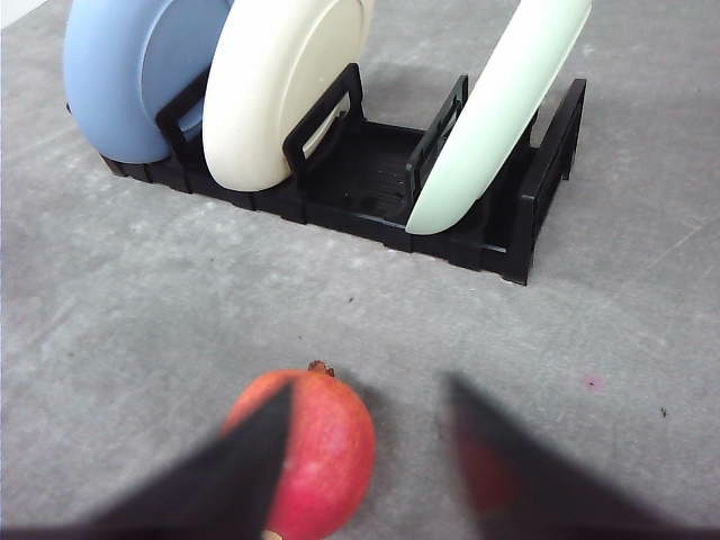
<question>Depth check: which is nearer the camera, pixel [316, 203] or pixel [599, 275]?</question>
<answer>Pixel [599, 275].</answer>
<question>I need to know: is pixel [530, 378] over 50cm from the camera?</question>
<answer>No.</answer>
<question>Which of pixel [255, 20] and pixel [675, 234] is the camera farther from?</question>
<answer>Pixel [675, 234].</answer>
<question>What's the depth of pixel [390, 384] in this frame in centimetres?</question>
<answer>30.6cm.</answer>
